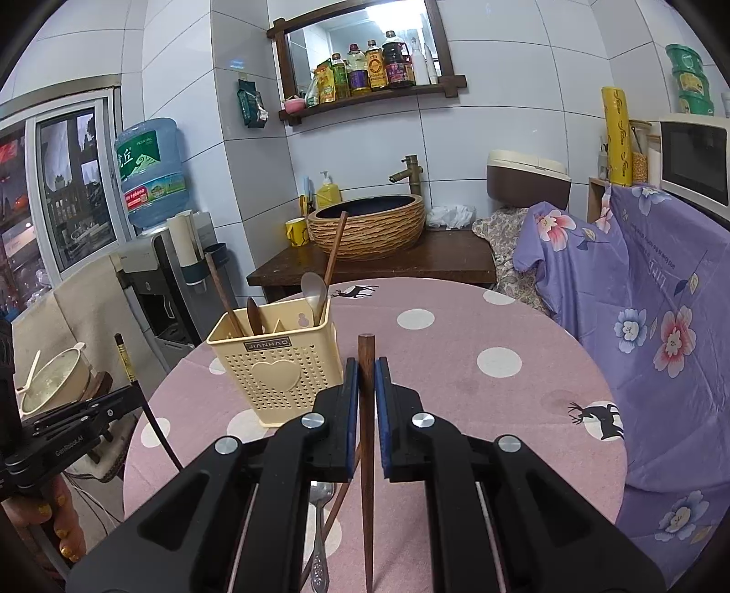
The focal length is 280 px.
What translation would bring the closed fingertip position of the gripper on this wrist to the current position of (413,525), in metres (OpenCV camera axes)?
(0.045, 0.188, 0.073)

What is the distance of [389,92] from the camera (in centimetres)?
82.0

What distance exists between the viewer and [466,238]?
89.6cm

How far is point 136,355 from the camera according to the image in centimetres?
86.9

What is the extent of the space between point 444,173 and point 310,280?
2.984 feet

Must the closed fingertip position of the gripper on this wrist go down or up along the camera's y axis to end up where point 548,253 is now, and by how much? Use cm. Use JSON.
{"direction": "up", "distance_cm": 13.6}

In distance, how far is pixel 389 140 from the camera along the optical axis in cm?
99.5

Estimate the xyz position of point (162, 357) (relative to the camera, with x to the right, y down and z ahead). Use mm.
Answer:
(-908, 282, 991)

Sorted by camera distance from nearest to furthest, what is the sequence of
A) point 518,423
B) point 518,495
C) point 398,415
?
1. point 518,495
2. point 398,415
3. point 518,423

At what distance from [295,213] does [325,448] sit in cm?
124.0

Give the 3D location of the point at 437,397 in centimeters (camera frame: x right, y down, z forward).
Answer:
(9.7, 13.8, 35.3)

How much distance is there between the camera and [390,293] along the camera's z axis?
25.23 inches

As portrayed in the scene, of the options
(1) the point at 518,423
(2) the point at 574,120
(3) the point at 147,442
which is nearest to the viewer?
(1) the point at 518,423

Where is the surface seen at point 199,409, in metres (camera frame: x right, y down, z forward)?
(-0.278, 0.192, 0.381)

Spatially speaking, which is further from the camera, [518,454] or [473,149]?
[473,149]

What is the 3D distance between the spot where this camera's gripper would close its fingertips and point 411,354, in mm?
325

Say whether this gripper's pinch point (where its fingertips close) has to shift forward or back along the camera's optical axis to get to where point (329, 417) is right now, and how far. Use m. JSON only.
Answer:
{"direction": "back", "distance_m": 0.043}

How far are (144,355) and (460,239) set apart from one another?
4.425 ft

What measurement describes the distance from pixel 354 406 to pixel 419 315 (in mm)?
460

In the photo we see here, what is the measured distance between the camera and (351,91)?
0.857 meters

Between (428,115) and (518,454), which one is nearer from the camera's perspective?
(518,454)

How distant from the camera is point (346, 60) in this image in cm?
80.5

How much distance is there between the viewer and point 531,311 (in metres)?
0.474

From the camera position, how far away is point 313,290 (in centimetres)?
31.5

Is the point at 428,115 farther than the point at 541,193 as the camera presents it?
Yes

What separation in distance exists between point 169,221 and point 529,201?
1.126 meters

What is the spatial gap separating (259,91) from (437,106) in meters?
0.720
